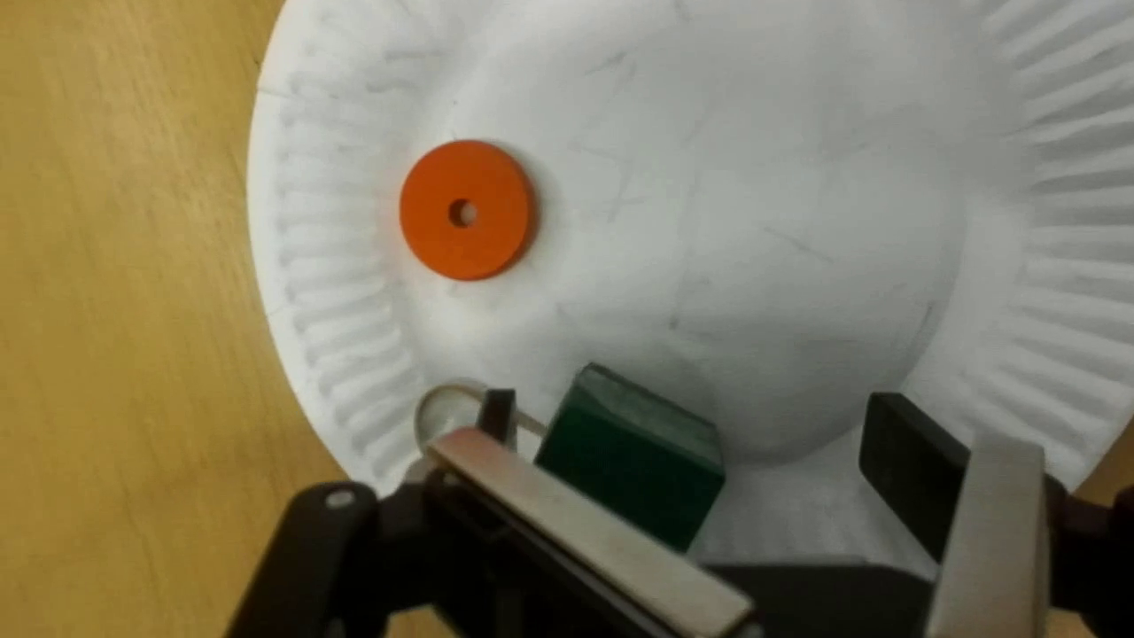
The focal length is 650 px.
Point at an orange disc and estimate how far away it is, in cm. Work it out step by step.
Pixel: (492, 198)
Edge pixels: (469, 140), (469, 281)
Size in the image = 281 - 140 = 141 px
Real size: about 3.9 cm
Depth = focal length * real size / size in the image = 650 * 3.9 / 141 = 18.0 cm
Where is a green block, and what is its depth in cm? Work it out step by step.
Pixel: (628, 465)
Edge pixels: (557, 411), (715, 499)
Size in the image = sqrt((715 - 557)^2 + (499 - 411)^2) = 181 px
Real size: about 4.1 cm
Depth = focal length * real size / size in the image = 650 * 4.1 / 181 = 14.7 cm
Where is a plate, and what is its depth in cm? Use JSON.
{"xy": [796, 177], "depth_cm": 17.2}
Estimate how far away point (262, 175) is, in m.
0.19
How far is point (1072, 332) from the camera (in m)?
0.16
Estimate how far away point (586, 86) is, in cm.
17.7
